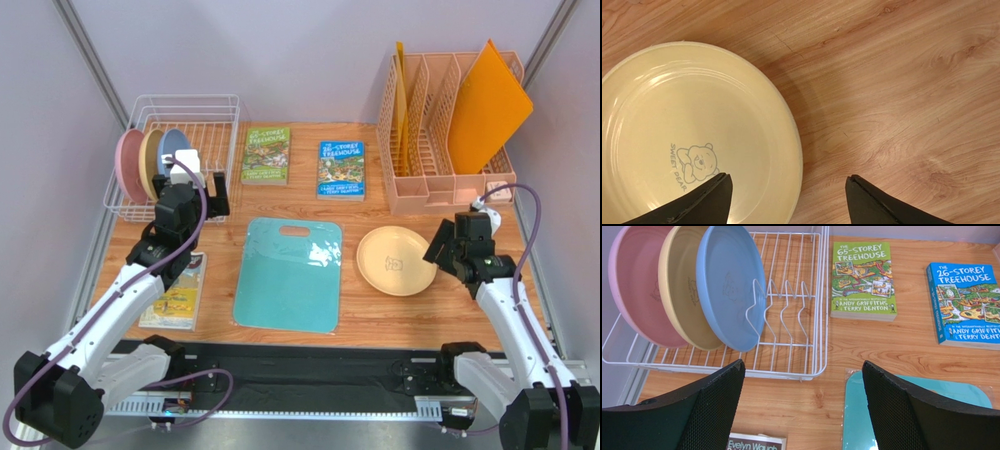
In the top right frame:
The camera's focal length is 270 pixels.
The separation between the fingertips and the yellow plate at (687, 149) measures 12.9 centimetres.
